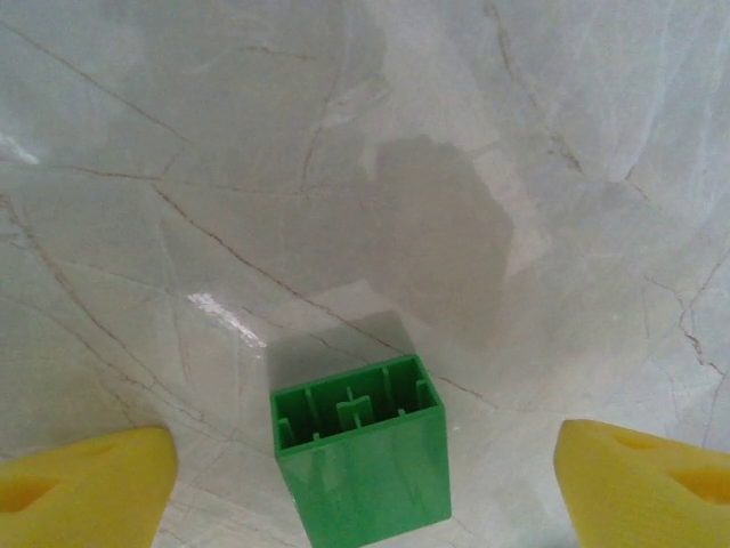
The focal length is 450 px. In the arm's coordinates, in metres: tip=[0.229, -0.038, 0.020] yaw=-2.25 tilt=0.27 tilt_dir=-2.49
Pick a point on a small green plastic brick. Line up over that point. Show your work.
Small green plastic brick: at (361, 462)
Spot straight below the gripper: (362, 445)
Gap right in the image ≈ -0.002 m
Gap up in the image ≈ 0.006 m, after correcting for the viewing angle (in raw pixels, the point is below the landing spot)
Image right, in the arm's axes = (cos(yaw), sin(yaw)) = (cos(-2.25), sin(-2.25)) = (-0.628, -0.778)
Image up, in the arm's axes = (-sin(yaw), cos(yaw)) = (0.778, -0.628)
Move = gap right × image right + gap up × image up = -0.002 × (-0.628, -0.778) + 0.006 × (0.778, -0.628) = (0.006, -0.002) m
Goal = tip + move = (0.229, -0.038) + (0.006, -0.002) = (0.235, -0.040) m
Length of the move = √(0.006² + (-0.002)²) = 0.006 m
Already lined up (within 0.02 m)? 0.006 < 0.02, so yes
